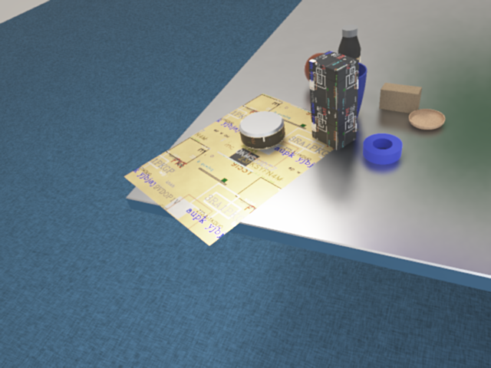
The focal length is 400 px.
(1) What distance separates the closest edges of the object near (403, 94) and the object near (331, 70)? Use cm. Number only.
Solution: 10.6
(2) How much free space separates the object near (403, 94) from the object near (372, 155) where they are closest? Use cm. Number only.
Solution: 10.4
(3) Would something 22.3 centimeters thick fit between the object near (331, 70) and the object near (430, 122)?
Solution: No.
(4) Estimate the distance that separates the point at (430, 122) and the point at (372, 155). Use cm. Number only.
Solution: 15.6
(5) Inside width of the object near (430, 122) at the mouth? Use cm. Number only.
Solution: 5.8
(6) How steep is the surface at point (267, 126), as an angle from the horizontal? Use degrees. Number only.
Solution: 0
